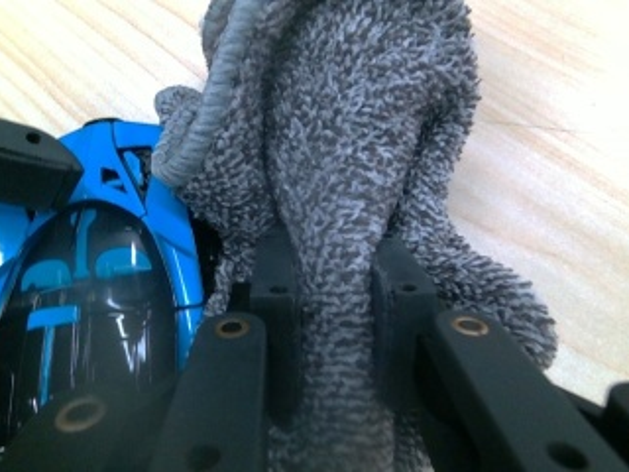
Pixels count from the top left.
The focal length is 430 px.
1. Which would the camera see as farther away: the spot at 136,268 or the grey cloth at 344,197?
The spot at 136,268
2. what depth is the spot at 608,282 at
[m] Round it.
0.12 m
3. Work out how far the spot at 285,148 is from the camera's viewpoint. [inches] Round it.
3 in
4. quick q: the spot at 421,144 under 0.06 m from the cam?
No
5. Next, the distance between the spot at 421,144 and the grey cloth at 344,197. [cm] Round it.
3 cm
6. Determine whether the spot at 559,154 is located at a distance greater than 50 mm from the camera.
Yes
